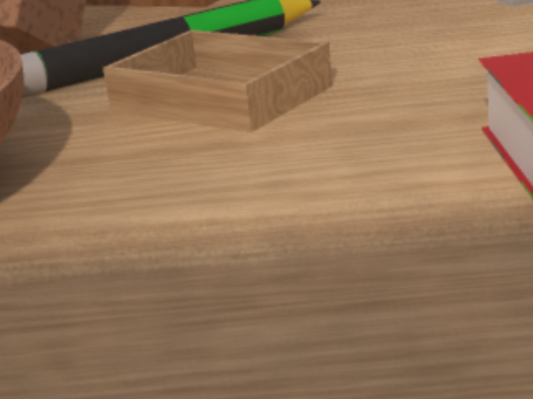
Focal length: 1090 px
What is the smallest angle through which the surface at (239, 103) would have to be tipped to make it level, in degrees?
89°
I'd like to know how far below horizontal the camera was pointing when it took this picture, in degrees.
24°
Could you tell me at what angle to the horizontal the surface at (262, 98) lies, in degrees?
90°
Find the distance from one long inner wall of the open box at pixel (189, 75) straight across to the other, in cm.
5 cm
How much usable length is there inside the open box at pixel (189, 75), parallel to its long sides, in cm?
6 cm
